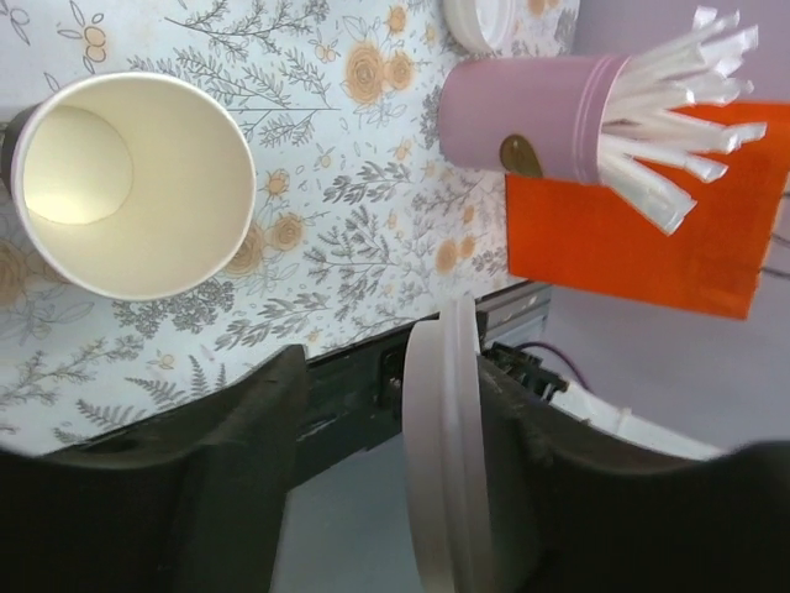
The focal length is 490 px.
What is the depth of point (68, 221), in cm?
26.1
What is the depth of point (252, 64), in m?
0.313
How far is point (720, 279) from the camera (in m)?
0.491
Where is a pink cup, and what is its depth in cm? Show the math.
Pixel: (522, 116)
Opposite edges: (521, 175), (536, 58)
Span in pixels = sqrt((536 - 521)^2 + (175 - 58)^2) = 118 px
Physical span: about 9.8 cm
Depth = focal length * physical span / span in pixels = 490 * 9.8 / 118 = 40.7 cm
